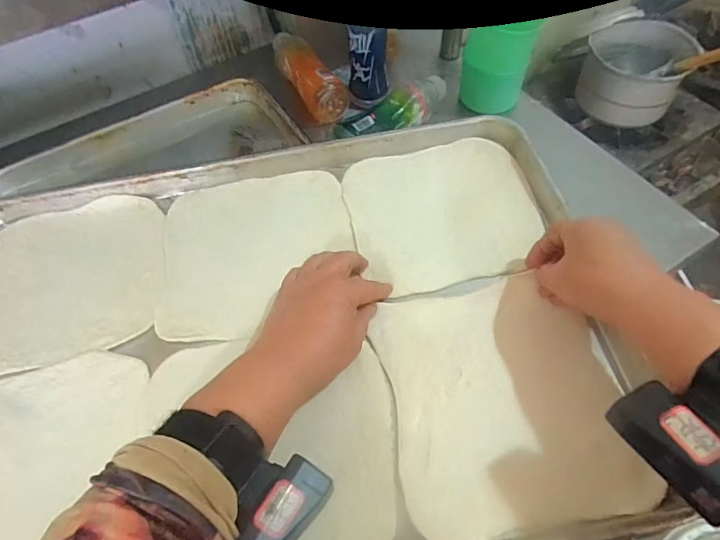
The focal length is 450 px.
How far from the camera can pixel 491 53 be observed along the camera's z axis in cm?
67.4

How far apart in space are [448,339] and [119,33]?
808mm

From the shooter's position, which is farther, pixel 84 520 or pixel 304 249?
pixel 304 249

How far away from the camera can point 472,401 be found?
1.181 feet

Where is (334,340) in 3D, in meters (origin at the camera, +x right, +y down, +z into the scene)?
(-0.019, 0.053, 0.338)

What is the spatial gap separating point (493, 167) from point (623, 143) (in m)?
1.040

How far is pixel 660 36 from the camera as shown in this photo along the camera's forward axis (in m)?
1.235

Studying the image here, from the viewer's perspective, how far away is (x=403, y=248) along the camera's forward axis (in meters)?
0.444

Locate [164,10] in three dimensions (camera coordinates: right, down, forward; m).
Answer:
(-0.349, -0.465, 0.819)

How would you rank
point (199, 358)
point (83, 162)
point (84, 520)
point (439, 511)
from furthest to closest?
point (83, 162)
point (199, 358)
point (439, 511)
point (84, 520)

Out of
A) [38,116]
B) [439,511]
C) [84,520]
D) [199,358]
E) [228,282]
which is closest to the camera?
[84,520]

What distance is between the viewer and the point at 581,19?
1347 mm

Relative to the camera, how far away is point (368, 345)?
1.276 feet

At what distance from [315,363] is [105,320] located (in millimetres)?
229

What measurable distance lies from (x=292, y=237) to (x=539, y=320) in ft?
0.799

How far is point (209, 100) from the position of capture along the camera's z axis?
0.626 meters

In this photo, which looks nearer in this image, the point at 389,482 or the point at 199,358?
the point at 389,482

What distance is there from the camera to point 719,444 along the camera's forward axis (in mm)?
229

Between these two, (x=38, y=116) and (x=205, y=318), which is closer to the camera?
(x=205, y=318)

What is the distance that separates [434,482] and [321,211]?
0.900ft

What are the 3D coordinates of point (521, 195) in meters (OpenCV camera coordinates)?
(0.167, -0.077, 0.467)

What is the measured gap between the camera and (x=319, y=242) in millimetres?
448

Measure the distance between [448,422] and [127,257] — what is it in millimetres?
351
